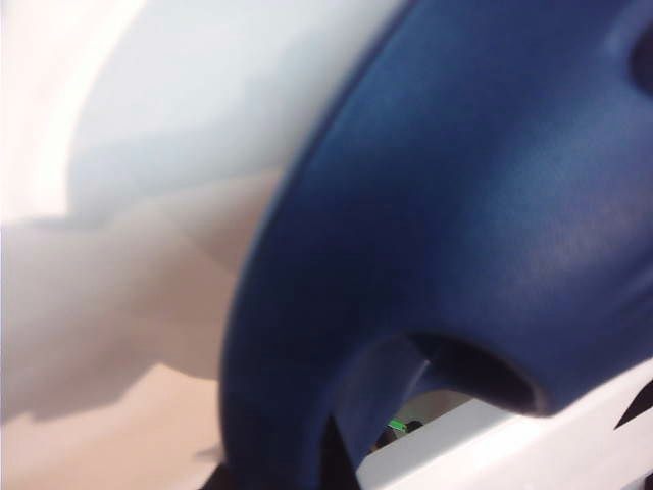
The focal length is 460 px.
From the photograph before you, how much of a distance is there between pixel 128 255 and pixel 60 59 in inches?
2.08

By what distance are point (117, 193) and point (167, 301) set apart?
0.038 m

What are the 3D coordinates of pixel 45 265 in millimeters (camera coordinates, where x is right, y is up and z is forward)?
(-79, -5, 127)

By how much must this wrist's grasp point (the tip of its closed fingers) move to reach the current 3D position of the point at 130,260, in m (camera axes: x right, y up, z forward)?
(-0.050, 0.034, 0.039)

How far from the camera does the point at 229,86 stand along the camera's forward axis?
0.122 m

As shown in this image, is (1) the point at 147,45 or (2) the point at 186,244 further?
(2) the point at 186,244

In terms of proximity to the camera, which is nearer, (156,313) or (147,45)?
(147,45)

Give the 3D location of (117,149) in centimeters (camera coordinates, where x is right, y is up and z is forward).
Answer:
(-5.6, 2.5, 12.0)

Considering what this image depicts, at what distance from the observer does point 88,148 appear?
0.385 feet

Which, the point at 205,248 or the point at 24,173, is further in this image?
the point at 205,248

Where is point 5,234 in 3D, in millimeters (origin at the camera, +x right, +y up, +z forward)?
(-85, 3, 120)

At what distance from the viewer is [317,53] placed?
0.125 meters

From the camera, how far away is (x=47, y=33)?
0.104m

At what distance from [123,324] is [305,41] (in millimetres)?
99

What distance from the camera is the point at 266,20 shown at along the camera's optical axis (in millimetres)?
118

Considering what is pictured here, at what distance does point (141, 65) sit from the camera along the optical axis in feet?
0.372

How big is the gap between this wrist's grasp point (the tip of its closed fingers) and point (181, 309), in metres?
0.068

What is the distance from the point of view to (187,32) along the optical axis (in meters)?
0.113

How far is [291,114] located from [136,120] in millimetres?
40

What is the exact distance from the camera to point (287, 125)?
0.431ft

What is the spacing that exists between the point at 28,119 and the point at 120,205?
0.095ft

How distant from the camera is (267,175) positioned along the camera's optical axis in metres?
0.136
